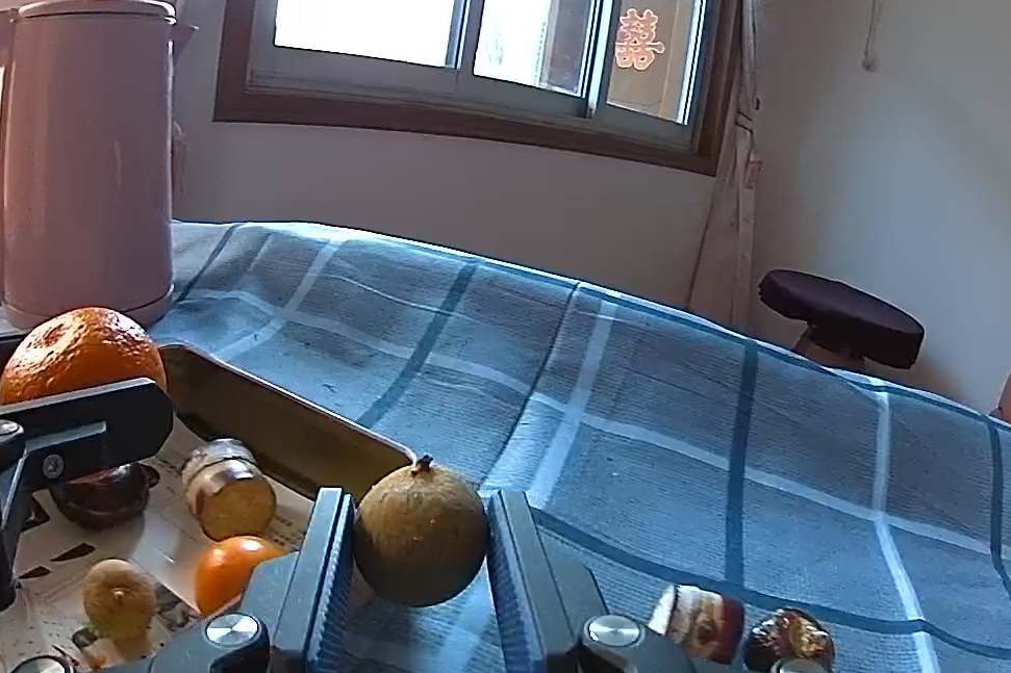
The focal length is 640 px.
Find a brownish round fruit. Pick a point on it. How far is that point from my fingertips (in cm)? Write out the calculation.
Where the fingertips would meet: pixel (419, 518), depth ~ 12.9 cm
Brownish round fruit: pixel (421, 534), depth ~ 10.9 cm
Ahead = object depth - fingertip depth = 10.9 - 12.9 = -2.0 cm
Right of the fingertips ~ 0.0 cm
Down from the fingertips ~ -0.3 cm
Straight-line distance = sqrt(ahead**2 + right**2 + down**2) = sqrt((-2.0)**2 + 0.0**2 + (-0.3)**2) = 2.0 cm
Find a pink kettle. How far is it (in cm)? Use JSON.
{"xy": [74, 224], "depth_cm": 38.1}
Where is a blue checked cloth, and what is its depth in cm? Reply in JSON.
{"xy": [676, 449], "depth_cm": 34.3}
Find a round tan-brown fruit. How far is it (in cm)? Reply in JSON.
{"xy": [121, 599], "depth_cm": 17.7}
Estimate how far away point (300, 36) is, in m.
1.234
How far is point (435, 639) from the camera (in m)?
0.207
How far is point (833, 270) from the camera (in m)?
2.070
